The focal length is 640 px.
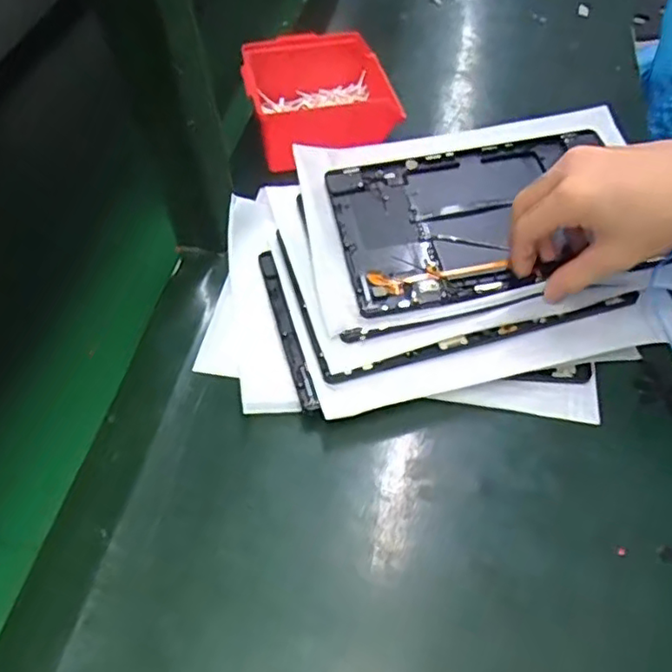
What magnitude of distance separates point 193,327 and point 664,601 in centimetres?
35.8

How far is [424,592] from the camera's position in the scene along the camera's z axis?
1.209 feet

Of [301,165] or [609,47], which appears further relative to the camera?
[609,47]

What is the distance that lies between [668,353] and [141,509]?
0.37m

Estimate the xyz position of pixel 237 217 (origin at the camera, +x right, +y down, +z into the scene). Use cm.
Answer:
(-8.2, -9.8, 53.3)

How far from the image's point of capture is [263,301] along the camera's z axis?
49.4 cm

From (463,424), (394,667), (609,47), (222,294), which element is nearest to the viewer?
(394,667)

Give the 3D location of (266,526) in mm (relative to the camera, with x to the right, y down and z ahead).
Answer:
(-43, 116, 392)

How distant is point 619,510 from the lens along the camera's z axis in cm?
39.2

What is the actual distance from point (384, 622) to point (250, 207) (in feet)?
1.11

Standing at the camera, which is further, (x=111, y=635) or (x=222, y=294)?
(x=222, y=294)

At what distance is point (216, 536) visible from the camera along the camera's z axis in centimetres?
38.8

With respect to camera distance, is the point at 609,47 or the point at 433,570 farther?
the point at 609,47

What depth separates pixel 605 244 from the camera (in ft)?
1.33

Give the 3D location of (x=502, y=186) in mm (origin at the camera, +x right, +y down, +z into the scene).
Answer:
(135, -121, 522)

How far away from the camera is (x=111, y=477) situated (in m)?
0.42

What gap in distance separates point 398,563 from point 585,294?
235 mm

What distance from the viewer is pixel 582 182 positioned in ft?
1.29

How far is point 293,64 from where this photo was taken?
63.8cm

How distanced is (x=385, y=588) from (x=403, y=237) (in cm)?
25.7

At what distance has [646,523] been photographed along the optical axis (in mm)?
386

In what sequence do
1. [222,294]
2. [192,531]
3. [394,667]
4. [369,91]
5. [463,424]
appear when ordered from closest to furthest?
[394,667]
[192,531]
[463,424]
[222,294]
[369,91]

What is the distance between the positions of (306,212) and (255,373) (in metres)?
0.14
